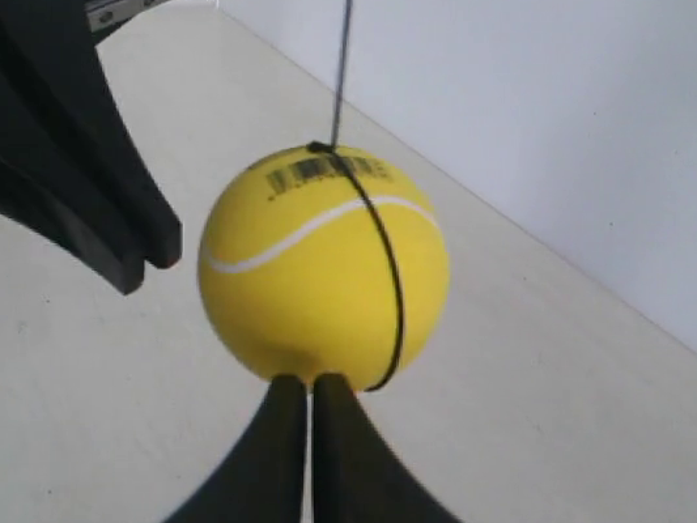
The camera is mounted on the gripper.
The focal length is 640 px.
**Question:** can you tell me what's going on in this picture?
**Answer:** a yellow ball with a wavy white line hangs from a dark cord near black gripper fingers, with a pale surface behind it.

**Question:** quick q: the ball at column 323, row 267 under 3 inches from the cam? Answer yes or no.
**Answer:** no

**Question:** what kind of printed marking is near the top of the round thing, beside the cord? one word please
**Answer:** barcode

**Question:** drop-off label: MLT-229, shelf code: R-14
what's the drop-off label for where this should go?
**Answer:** it's MLT-229

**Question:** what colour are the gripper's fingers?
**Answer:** the gripper's fingers are black.

